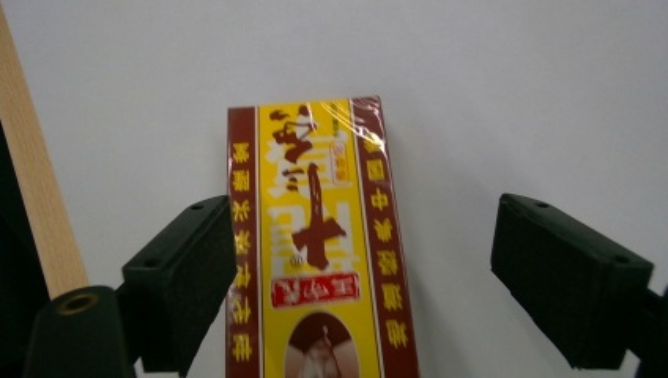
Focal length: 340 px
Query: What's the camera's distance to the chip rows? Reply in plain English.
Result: I can't spot any chip rows.
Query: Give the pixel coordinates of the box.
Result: (319, 243)
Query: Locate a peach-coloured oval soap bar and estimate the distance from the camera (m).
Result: I don't see a peach-coloured oval soap bar.
